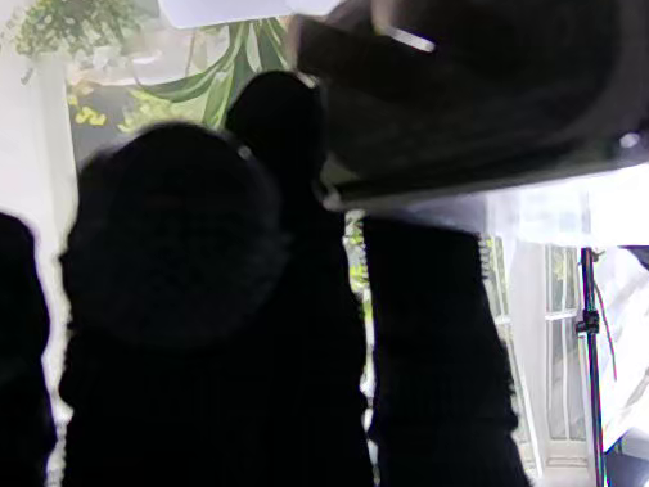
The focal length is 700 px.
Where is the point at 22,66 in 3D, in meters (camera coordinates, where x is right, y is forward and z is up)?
(-0.215, 0.470, 0.126)

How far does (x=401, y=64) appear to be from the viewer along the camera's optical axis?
0.080 m

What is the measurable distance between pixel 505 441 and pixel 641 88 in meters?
0.069

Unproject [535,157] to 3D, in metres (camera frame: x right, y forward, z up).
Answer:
(0.020, 0.072, 0.009)

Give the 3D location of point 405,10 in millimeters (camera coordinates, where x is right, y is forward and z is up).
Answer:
(9, 79, 26)

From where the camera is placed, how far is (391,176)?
0.082m

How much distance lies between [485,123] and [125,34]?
518 millimetres

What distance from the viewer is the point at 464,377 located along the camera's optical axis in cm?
11.8

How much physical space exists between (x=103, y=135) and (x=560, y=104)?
1.681ft

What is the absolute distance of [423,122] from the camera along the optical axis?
79 millimetres

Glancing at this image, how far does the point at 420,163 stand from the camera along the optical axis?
8.0 cm

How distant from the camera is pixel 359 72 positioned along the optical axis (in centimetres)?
8.3

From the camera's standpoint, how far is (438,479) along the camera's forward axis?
11.0 cm

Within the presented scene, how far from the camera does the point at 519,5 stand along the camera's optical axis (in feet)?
0.231

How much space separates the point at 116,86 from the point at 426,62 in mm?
505

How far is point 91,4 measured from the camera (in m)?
0.504
